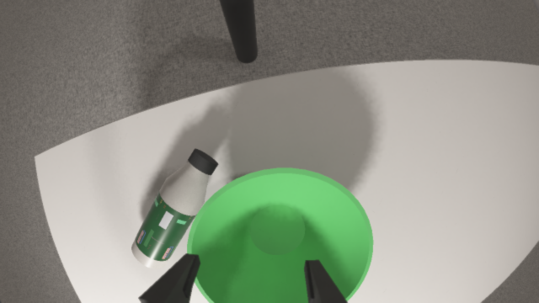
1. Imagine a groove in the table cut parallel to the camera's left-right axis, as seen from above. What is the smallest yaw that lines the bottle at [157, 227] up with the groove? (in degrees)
56°
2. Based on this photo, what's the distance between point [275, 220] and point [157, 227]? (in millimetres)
131 millimeters
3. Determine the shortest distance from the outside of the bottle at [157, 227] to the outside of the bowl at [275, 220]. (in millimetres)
27 millimeters
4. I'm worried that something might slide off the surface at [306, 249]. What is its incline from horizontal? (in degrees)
54°
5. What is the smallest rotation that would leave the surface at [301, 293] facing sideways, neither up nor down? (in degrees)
30°
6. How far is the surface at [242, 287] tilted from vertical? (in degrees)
30°
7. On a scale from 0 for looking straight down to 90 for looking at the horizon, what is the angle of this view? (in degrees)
1°
